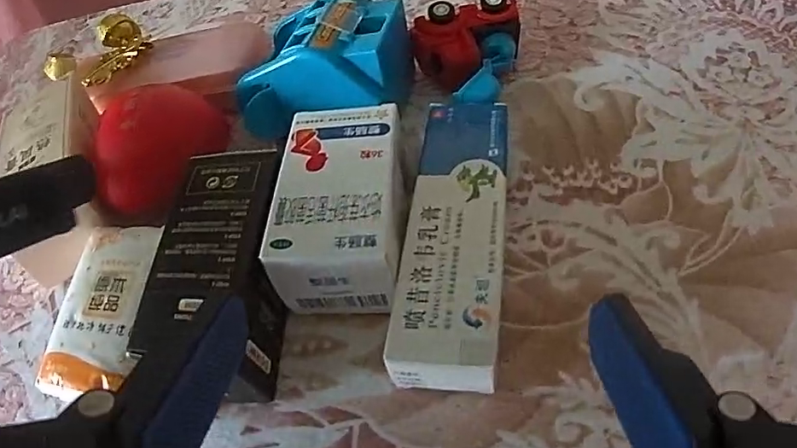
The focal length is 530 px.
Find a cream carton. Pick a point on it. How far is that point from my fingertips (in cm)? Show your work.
Where the fingertips would meet: at (422, 305), depth ~ 12.9 cm
Cream carton: at (445, 309), depth ~ 15.3 cm
Forward = object depth - fingertip depth = 15.3 - 12.9 = 2.4 cm
Right of the fingertips ~ 0.7 cm
Down from the fingertips ~ 0.8 cm
Straight-line distance = sqrt(forward**2 + right**2 + down**2) = sqrt(2.4**2 + 0.7**2 + 0.8**2) = 2.6 cm
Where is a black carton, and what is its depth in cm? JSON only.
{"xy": [213, 232], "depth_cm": 16.4}
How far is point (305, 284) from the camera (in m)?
0.162
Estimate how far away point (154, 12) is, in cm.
37.7
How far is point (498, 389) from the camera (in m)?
0.156
